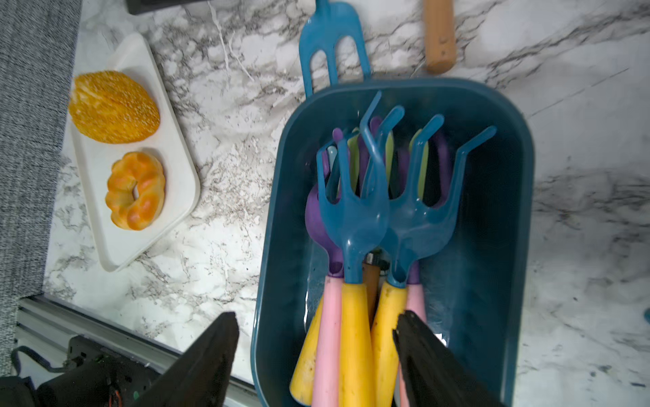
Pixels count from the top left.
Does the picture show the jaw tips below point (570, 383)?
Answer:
No.
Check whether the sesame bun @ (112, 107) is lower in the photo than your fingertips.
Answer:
No.
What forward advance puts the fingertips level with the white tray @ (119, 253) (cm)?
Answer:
The white tray @ (119, 253): 21.6 cm.
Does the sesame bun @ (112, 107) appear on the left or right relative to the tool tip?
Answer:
Looks like left.
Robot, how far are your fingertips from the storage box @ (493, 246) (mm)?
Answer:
Around 131 mm, I'd say.
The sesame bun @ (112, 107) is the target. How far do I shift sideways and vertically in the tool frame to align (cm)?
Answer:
You'd move 28.8 cm left and 5.1 cm up.
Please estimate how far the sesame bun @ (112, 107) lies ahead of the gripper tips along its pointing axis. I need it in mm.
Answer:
About 271 mm along the axis.
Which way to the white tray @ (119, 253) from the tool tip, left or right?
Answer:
For the white tray @ (119, 253), it's left.
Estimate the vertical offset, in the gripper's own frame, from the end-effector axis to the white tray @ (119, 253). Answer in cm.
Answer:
Move 14.4 cm down.
